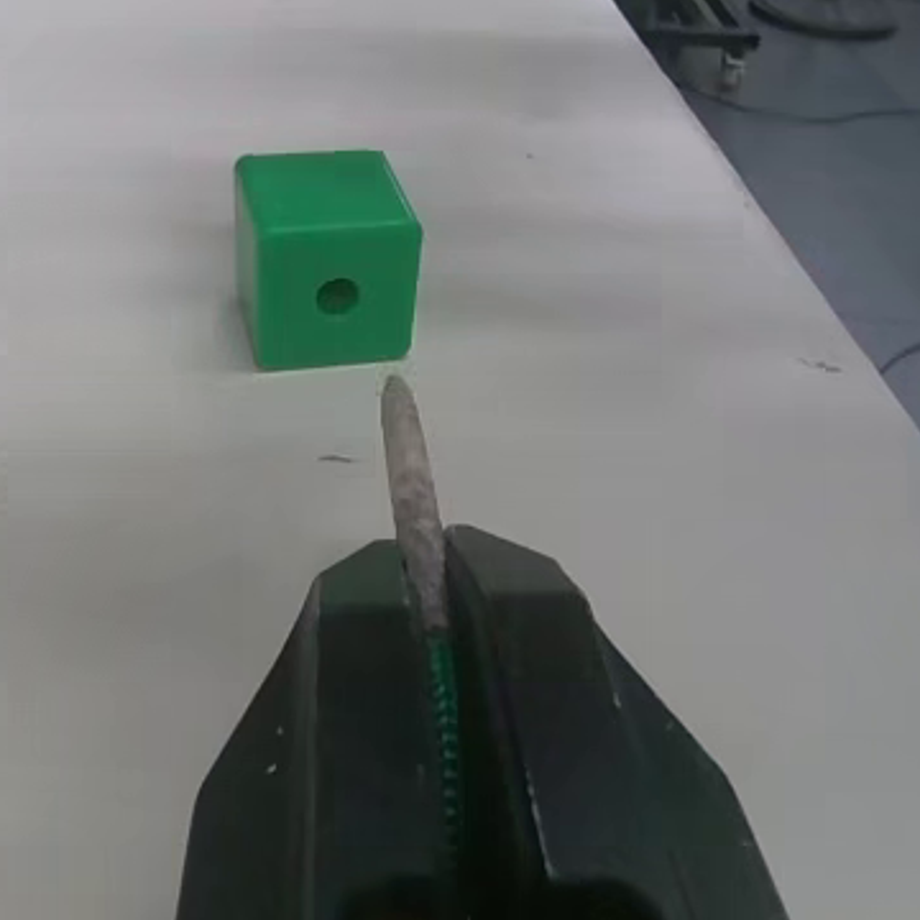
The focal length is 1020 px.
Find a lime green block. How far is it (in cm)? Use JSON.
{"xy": [325, 221], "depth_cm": 17.0}
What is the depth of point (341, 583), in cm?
8.3
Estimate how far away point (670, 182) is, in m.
0.250
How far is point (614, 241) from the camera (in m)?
0.226
